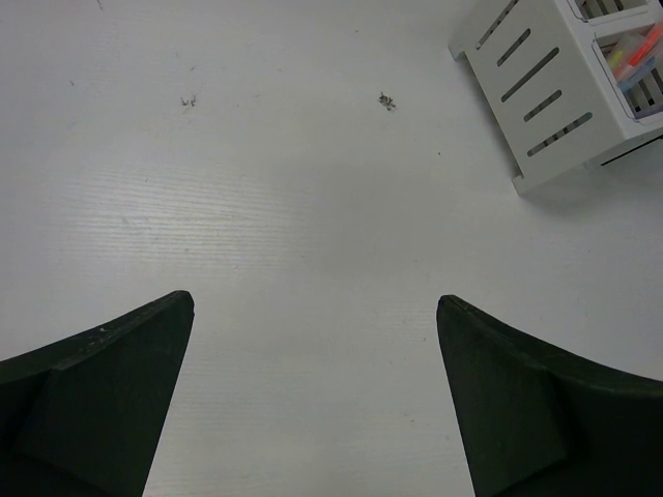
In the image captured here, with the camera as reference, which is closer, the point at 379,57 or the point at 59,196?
the point at 59,196

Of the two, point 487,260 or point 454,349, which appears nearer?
point 454,349

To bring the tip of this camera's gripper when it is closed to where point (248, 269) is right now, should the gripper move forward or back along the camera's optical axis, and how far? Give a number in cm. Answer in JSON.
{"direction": "forward", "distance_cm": 21.0}

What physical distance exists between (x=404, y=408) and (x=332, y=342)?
0.088m

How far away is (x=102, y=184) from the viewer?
0.351 m

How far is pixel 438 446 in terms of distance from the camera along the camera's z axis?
358 mm

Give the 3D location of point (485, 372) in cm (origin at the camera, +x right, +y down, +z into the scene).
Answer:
(4.1, 3.0, 10.4)

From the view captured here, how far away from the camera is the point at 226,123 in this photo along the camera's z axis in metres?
0.384

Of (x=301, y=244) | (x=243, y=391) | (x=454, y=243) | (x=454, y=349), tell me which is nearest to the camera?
(x=454, y=349)

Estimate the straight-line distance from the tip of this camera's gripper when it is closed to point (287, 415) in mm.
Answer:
226

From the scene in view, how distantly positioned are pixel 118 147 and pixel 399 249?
274 millimetres

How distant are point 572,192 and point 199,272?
40.2 cm

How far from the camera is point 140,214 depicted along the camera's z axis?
0.352 m

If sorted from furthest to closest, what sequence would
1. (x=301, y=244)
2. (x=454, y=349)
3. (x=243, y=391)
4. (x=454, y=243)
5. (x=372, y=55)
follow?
1. (x=372, y=55)
2. (x=454, y=243)
3. (x=301, y=244)
4. (x=243, y=391)
5. (x=454, y=349)

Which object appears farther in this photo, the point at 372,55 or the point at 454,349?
the point at 372,55

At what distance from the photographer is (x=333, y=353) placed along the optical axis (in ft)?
1.174

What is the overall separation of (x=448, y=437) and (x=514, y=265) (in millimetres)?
181

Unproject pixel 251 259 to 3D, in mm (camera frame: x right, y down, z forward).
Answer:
(-68, 4, 362)

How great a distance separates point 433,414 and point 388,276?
130mm

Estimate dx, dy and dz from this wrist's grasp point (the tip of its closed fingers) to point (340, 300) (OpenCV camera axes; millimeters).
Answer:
(17, 25, 220)

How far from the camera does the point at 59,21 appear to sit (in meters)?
0.376

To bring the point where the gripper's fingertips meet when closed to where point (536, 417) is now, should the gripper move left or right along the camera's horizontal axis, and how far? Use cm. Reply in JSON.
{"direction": "right", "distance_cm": 4.6}

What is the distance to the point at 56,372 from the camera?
0.077 metres

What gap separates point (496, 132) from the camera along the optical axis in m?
0.441

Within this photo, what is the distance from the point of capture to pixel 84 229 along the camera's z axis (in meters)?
0.341

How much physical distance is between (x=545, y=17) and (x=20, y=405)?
1.386 ft

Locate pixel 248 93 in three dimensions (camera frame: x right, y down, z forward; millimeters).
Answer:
(-78, -158, 395)
